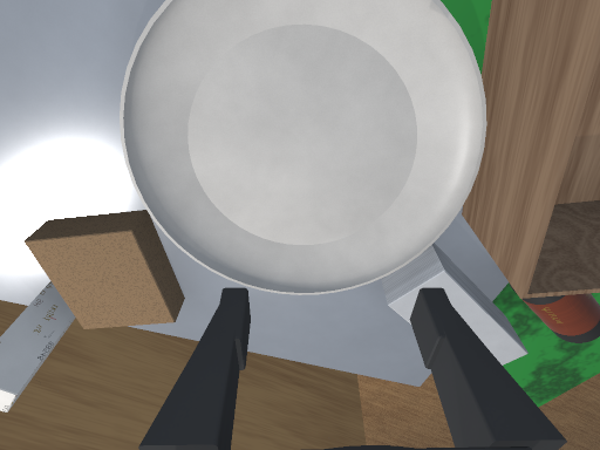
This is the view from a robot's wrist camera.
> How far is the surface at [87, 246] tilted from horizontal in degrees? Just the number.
0
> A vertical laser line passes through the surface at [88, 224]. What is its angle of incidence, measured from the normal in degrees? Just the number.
90
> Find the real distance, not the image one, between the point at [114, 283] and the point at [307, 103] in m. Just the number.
0.223
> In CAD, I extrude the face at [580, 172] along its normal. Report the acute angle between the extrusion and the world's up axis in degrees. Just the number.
0
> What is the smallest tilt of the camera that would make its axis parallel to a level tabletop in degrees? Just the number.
57
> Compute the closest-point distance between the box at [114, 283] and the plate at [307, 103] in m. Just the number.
0.018
